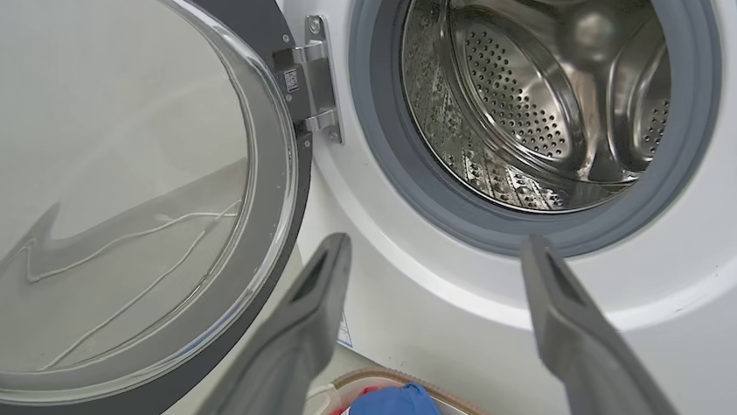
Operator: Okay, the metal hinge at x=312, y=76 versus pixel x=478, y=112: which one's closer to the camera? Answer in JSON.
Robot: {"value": "metal hinge at x=312, y=76"}
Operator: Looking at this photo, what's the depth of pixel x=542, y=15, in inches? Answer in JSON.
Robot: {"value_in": 26.1}
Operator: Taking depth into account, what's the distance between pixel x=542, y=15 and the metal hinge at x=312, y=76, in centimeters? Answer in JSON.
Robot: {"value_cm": 41.2}
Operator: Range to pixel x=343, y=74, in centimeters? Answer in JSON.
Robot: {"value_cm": 48.2}
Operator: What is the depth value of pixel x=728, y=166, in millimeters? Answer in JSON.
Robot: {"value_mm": 279}
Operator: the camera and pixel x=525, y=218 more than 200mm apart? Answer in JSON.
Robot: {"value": true}
